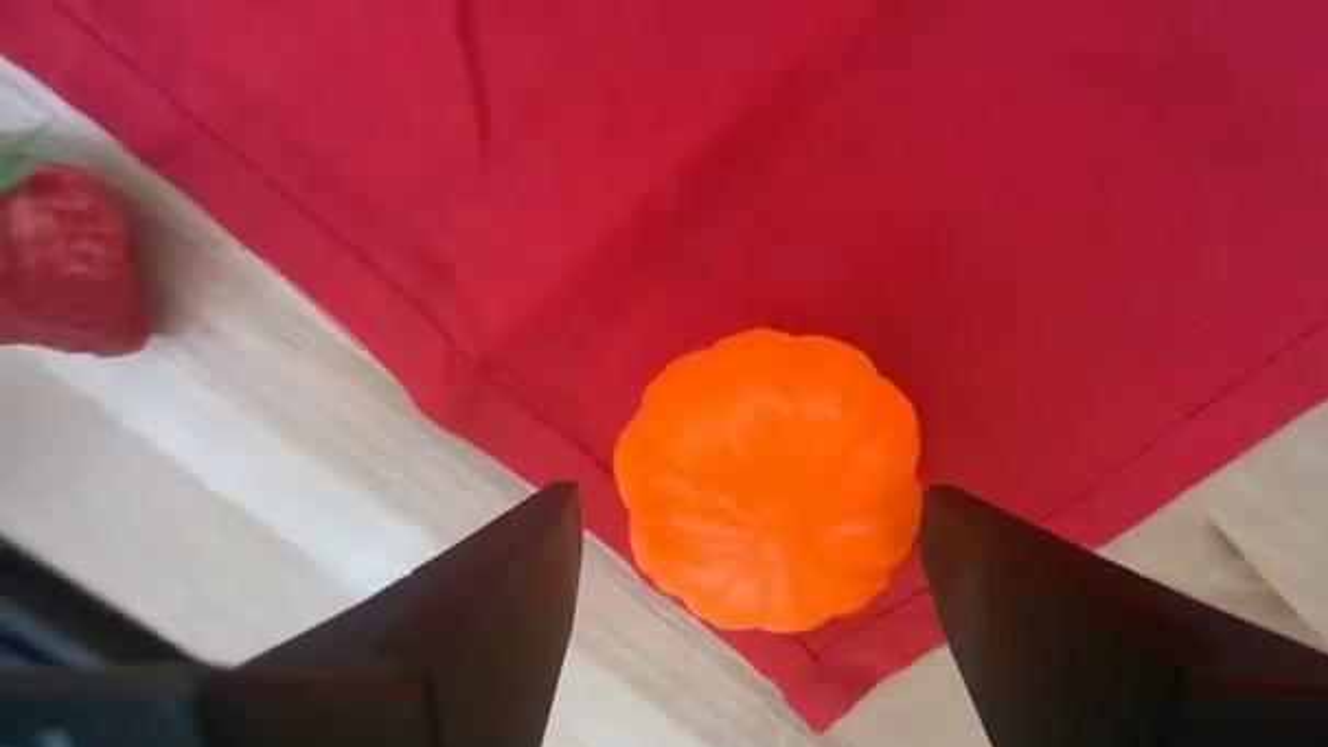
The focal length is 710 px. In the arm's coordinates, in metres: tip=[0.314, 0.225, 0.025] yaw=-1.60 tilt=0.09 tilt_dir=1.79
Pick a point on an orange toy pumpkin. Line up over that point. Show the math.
Orange toy pumpkin: at (768, 450)
Spot straight below the gripper: (769, 511)
Error right in the image ≈ 0.000 m
Error up in the image ≈ 0.009 m
Image right, in the arm's axes = (cos(yaw), sin(yaw)) = (cos(-1.60), sin(-1.60)) = (-0.029, -1.000)
Image up, in the arm's axes = (-sin(yaw), cos(yaw)) = (1.000, -0.029)
Move = error right · image right + error up · image up = 0.000 · (-0.029, -1.000) + 0.009 · (1.000, -0.029) = (0.009, 0.000) m
Target = tip + move = (0.314, 0.225) + (0.009, 0.000) = (0.323, 0.225) m
Length of the move = √(0.009² + 0.000²) = 0.009 m
Lined up before moving (within 0.02 m)? 0.009 < 0.02, so yes
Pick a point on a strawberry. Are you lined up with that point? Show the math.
Strawberry: at (71, 288)
Spot straight below the gripper: (769, 511)
Error right in the image ≈ -0.115 m
Error up in the image ≈ 0.031 m
Image right, in the arm's axes = (cos(yaw), sin(yaw)) = (cos(-1.60), sin(-1.60)) = (-0.029, -1.000)
Image up, in the arm's axes = (-sin(yaw), cos(yaw)) = (1.000, -0.029)
Move = error right · image right + error up · image up = -0.115 · (-0.029, -1.000) + 0.031 · (1.000, -0.029) = (0.034, 0.114) m
Target = tip + move = (0.314, 0.225) + (0.034, 0.114) = (0.348, 0.339) m
Length of the move = √(0.034² + 0.114²) = 0.119 m
Lined up (within 0.02 m)? 0.119 ≥ 0.02, so no
